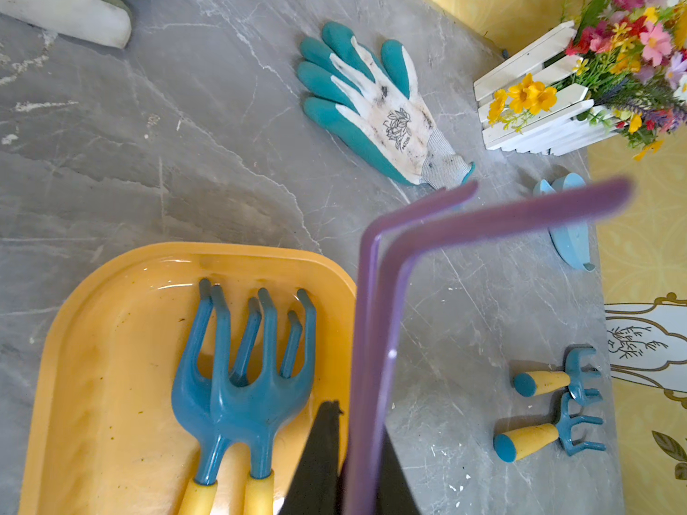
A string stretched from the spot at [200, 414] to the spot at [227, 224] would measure 121 mm.
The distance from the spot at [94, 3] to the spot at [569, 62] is 425 mm.
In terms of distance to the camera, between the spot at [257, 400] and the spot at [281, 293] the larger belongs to the spot at [281, 293].
